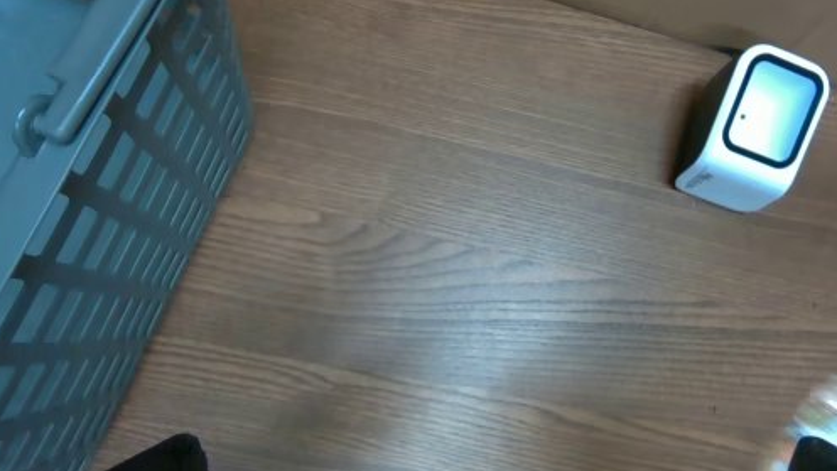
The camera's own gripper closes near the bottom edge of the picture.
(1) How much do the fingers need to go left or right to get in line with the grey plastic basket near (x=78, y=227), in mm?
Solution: 176 millimeters left
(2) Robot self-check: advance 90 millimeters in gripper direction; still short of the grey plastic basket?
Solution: yes
